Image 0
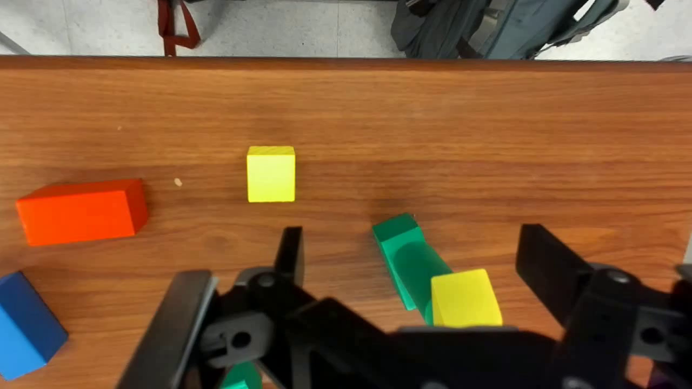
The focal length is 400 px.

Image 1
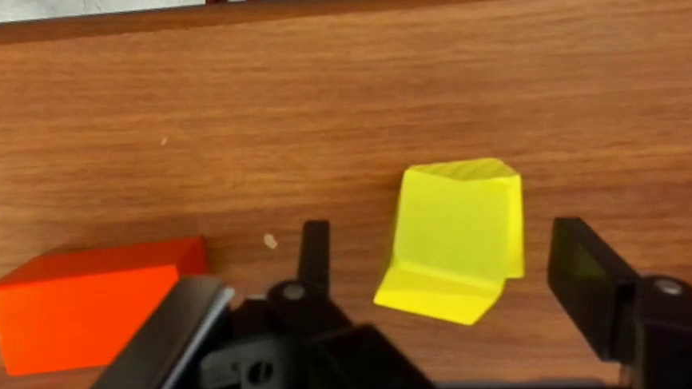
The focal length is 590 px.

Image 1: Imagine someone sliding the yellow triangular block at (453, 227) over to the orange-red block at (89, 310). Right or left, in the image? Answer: left
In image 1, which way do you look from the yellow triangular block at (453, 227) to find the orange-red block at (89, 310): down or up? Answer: down
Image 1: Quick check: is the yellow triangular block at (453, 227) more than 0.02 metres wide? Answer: yes
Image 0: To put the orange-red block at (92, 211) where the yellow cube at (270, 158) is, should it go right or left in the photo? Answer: right
